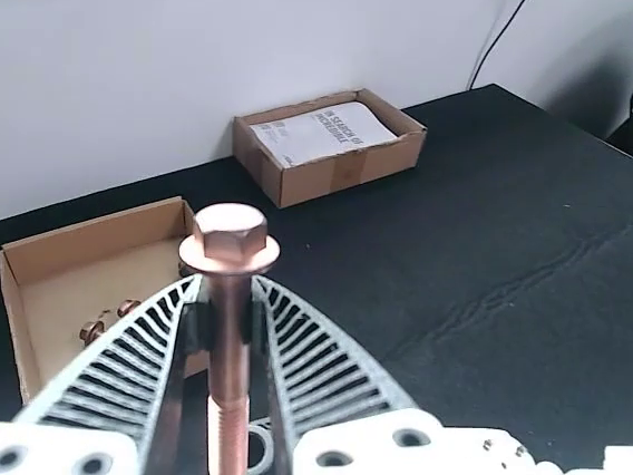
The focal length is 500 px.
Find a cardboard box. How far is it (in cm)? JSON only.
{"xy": [292, 185], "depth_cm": 50.4}
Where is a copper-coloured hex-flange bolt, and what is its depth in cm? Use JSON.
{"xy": [230, 246], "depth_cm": 11.4}
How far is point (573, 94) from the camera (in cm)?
93.5
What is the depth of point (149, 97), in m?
0.493
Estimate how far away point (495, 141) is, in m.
0.638
